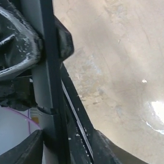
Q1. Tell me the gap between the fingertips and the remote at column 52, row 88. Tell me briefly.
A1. Approximately 1.7 inches.

